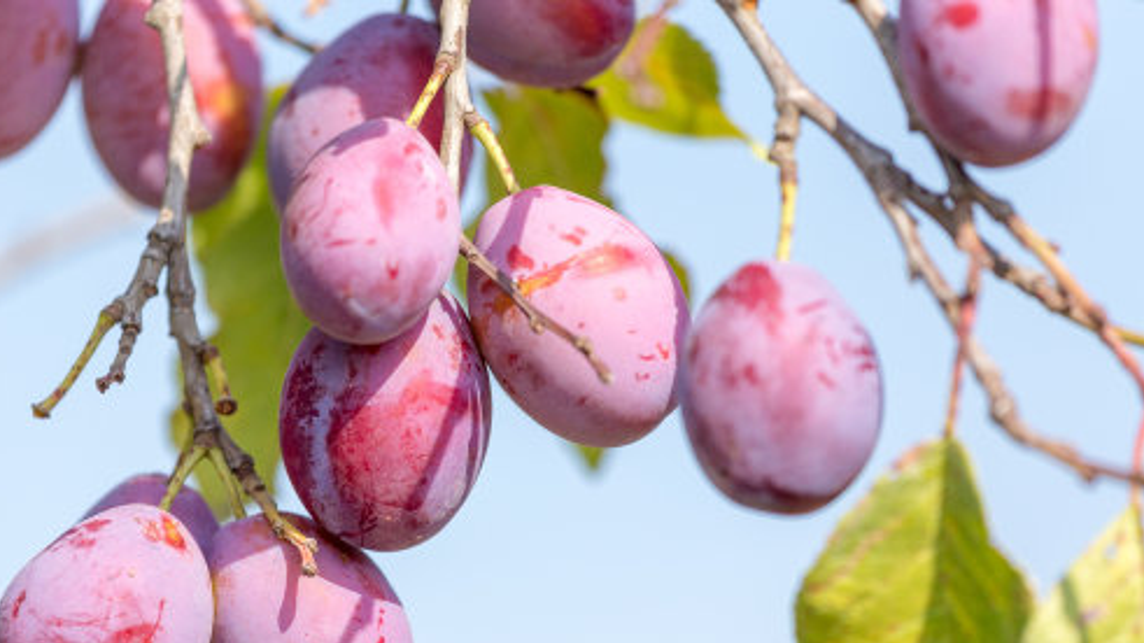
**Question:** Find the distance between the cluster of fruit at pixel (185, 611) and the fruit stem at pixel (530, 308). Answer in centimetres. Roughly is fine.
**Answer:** Best guess: 8 centimetres.

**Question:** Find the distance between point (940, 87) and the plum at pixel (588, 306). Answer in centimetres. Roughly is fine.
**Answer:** Best guess: 7 centimetres.

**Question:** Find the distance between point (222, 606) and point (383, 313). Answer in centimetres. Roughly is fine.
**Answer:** Best guess: 7 centimetres.

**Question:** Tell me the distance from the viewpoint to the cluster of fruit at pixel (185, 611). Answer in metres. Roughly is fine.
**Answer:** Close to 0.44 metres.

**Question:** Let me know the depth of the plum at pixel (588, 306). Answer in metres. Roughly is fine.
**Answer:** Roughly 0.43 metres from the viewpoint.

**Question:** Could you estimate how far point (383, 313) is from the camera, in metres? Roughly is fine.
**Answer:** 0.42 metres.

